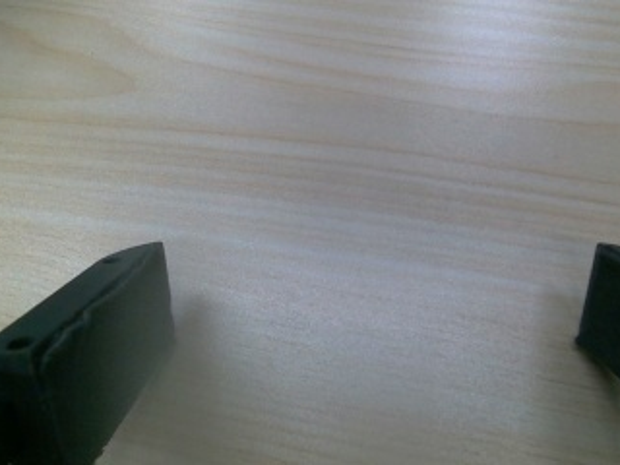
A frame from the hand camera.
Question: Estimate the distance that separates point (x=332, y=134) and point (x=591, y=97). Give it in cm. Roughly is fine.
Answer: 8 cm

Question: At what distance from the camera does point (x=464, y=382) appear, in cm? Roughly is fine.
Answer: 9 cm

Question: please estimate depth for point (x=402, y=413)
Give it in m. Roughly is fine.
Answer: 0.09 m

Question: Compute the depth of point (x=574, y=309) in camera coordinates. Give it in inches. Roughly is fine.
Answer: 4 in

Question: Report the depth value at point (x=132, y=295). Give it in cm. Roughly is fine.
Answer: 7 cm

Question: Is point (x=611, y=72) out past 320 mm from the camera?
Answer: no

